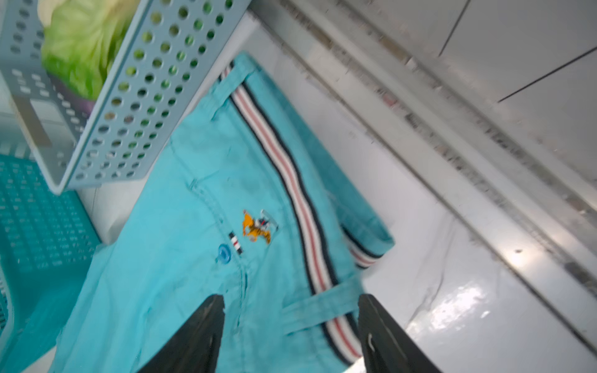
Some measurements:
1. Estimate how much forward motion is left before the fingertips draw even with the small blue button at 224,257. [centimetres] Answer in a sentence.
Along the gripper's pointing direction, the small blue button at 224,257 lies ahead of the fingertips by 8.4 centimetres.
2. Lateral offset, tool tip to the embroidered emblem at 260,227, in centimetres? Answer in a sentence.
The lateral move that lines the hand up with the embroidered emblem at 260,227 is 2.8 centimetres left.
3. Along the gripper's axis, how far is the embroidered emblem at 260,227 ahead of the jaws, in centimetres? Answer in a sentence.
The forward distance from the fingertips along the gripper's pointing direction to the embroidered emblem at 260,227 is 7.8 centimetres.
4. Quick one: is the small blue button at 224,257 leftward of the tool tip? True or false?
True
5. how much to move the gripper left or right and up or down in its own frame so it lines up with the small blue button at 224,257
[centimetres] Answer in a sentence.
The sideways and vertical offset from the gripper's axis to the small blue button at 224,257 is 6.4 centimetres left and 5.4 centimetres down.
